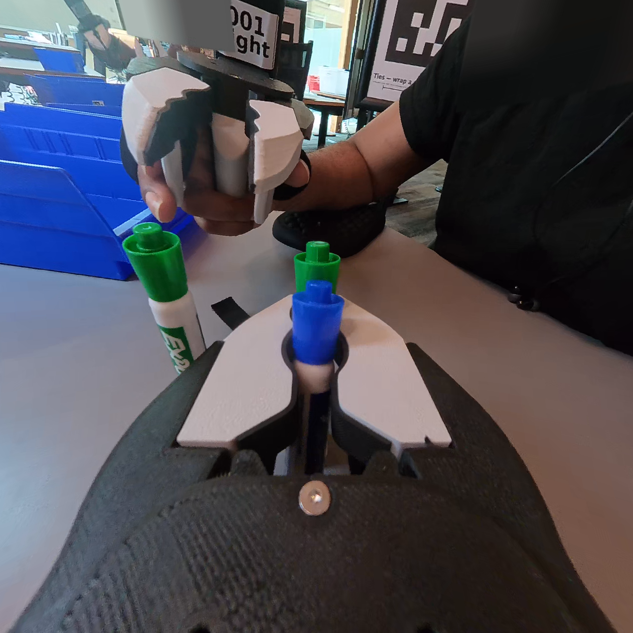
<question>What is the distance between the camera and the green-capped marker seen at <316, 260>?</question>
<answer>10.1 centimetres.</answer>
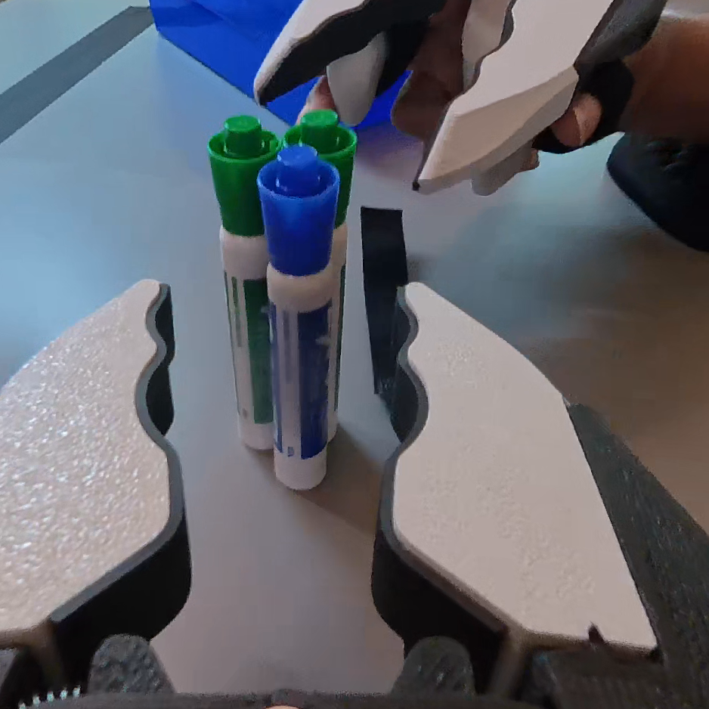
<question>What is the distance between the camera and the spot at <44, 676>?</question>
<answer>6.1 centimetres.</answer>
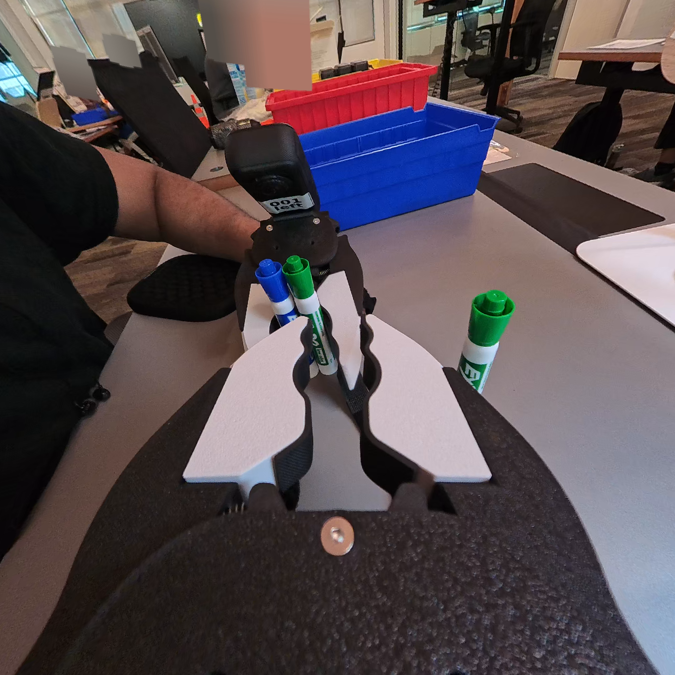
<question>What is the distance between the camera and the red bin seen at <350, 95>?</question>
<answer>68.5 centimetres.</answer>
